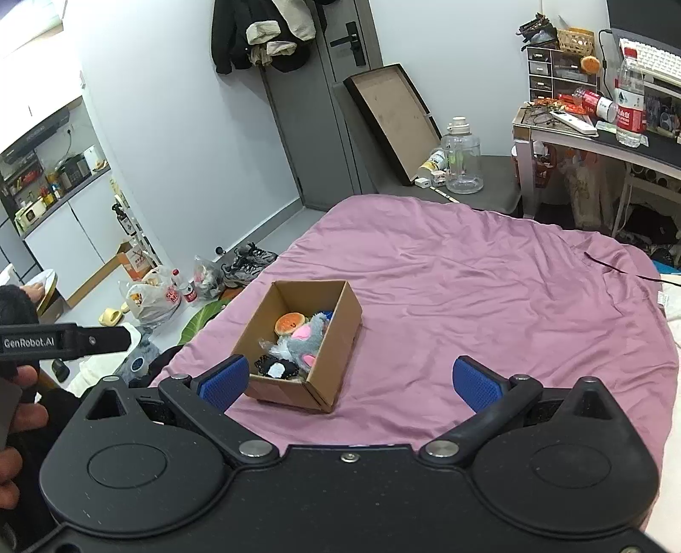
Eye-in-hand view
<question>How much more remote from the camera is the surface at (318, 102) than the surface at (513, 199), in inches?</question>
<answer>The depth gap between the surface at (513, 199) and the farther surface at (318, 102) is 23.7 inches.</answer>
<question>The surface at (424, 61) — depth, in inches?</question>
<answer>The surface at (424, 61) sits 38.0 inches from the camera.</answer>
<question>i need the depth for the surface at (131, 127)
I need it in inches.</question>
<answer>The surface at (131, 127) lies at roughly 40.8 inches from the camera.</answer>
